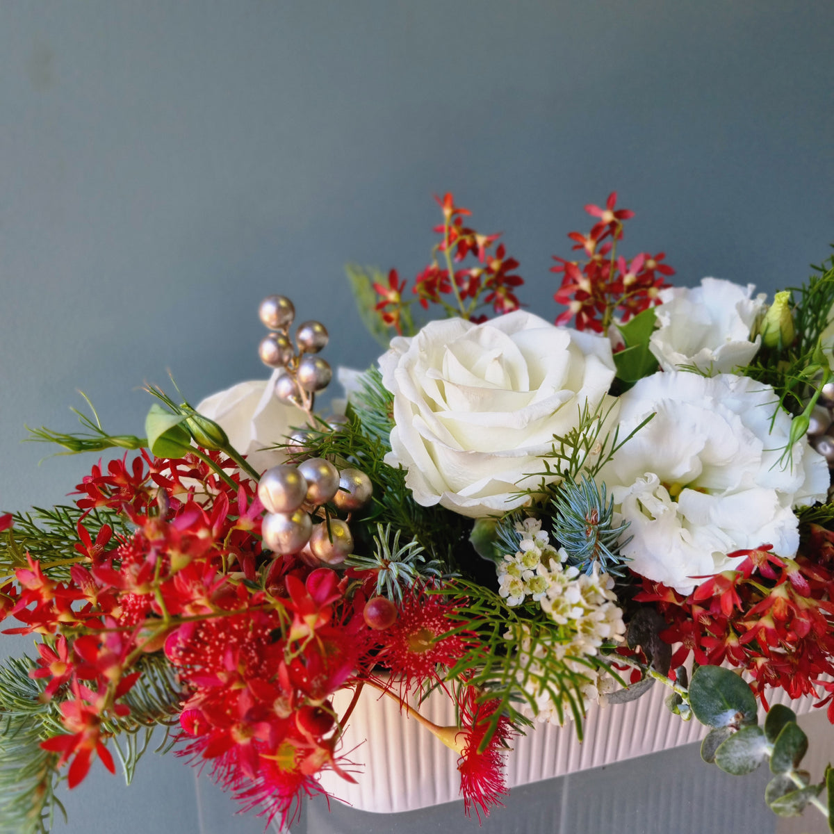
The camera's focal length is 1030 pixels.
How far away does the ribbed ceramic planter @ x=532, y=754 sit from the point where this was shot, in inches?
19.0 inches.

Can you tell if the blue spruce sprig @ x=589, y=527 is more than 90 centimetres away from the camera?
No.

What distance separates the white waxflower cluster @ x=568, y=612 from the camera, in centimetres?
37.5 centimetres.

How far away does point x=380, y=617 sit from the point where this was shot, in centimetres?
37.8 centimetres.

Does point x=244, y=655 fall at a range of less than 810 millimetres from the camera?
Yes.

